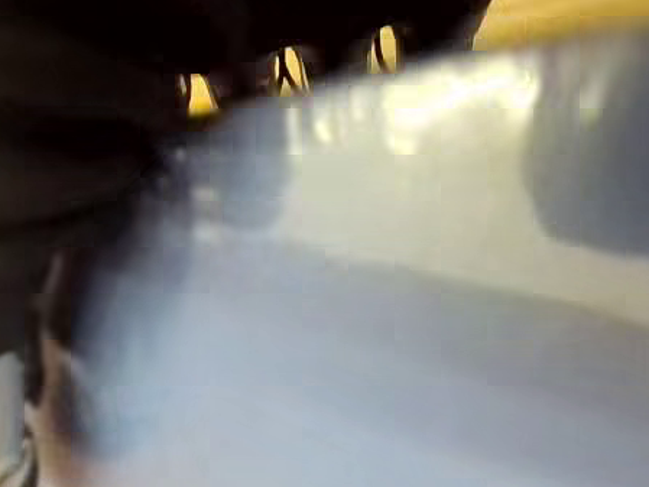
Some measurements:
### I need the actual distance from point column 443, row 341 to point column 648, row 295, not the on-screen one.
About 0.046 metres

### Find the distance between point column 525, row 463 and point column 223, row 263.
About 0.091 metres

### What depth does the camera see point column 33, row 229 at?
About 0.106 metres

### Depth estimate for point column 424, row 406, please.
About 0.108 metres

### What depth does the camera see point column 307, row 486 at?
About 0.123 metres

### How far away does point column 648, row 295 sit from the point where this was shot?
About 0.105 metres

